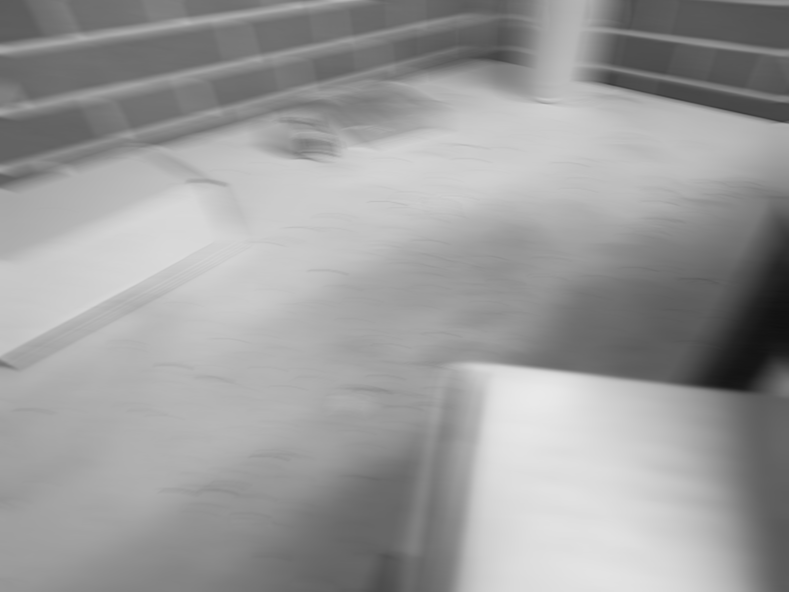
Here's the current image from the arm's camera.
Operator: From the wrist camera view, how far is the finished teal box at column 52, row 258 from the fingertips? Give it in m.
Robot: about 0.260 metres
